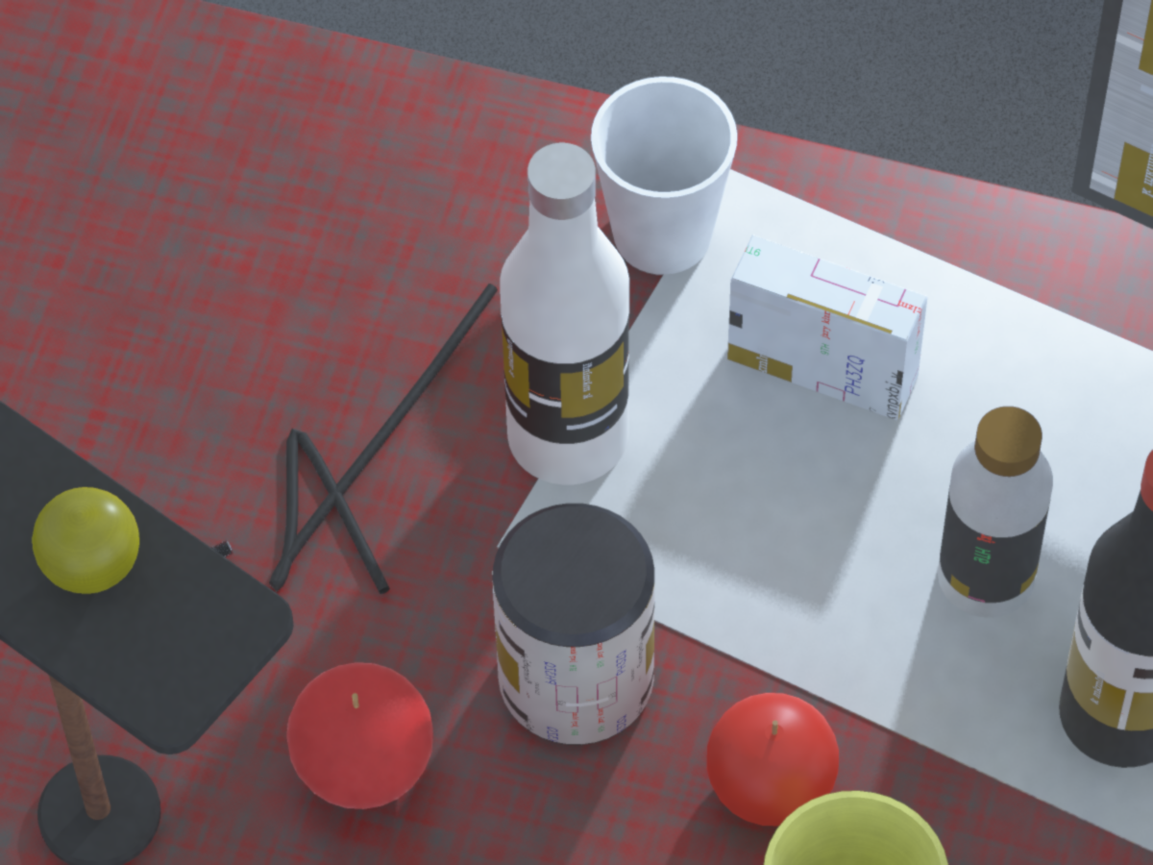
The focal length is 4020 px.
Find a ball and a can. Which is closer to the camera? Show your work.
Ball: at (85, 540), depth ~ 159.7 cm
Can: at (575, 623), depth ~ 181.0 cm
Depths: 159.7 < 181.0
Answer: ball
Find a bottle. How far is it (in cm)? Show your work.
Pixel: (995, 515)
Edges: (947, 503), (1047, 519)
Size in the image = sqrt((1047 - 947)**2 + (519 - 503)**2) = 101 px
Physical size ~ 4.7 cm
Depth = focal length * physical size / size in the image = 4020 * 4.7 / 101 = 187.1 cm
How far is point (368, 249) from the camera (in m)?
2.043
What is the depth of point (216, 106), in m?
2.088
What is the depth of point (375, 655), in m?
1.926
